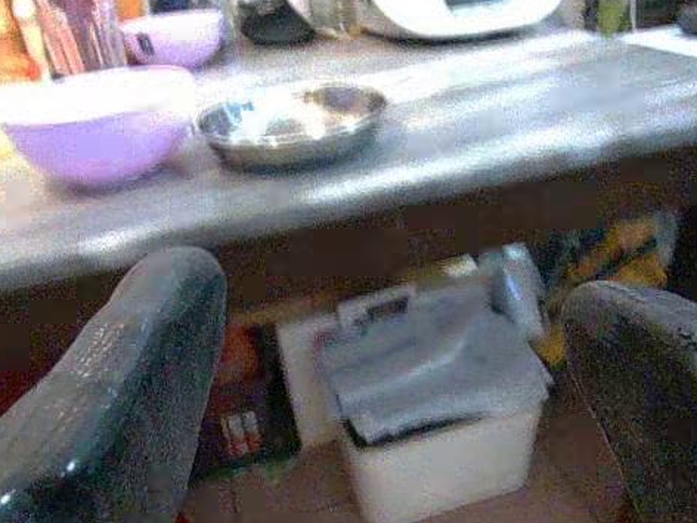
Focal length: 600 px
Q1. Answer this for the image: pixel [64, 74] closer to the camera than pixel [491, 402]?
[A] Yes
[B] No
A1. [A] Yes

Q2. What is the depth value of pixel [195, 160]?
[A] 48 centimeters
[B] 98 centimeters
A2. [A] 48 centimeters

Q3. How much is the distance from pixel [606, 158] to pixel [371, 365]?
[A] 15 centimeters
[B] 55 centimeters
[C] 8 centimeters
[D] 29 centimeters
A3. [B] 55 centimeters

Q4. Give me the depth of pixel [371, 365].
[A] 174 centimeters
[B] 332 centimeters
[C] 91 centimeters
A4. [C] 91 centimeters

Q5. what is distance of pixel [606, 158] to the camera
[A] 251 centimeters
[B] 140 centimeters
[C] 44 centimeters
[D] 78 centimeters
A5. [C] 44 centimeters

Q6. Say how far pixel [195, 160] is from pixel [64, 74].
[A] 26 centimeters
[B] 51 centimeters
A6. [A] 26 centimeters

